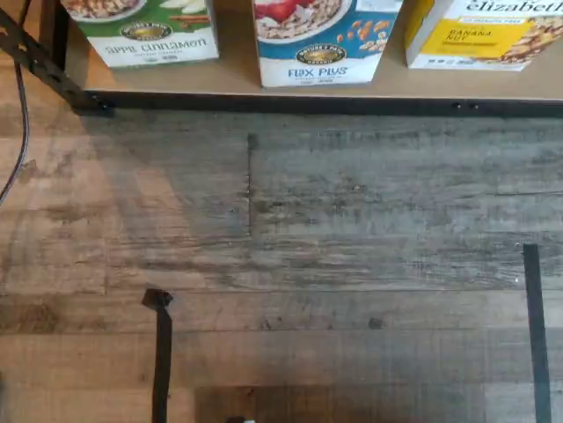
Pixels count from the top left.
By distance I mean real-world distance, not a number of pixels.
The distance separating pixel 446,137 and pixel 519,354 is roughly 282 millimeters.
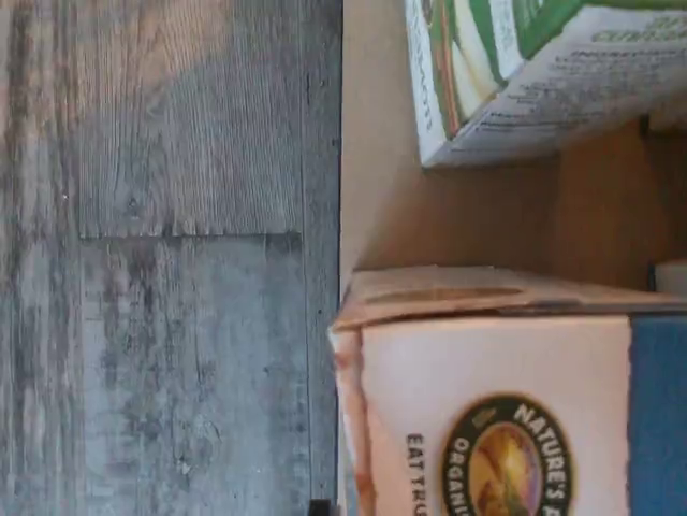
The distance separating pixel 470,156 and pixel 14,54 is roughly 289 millimeters.
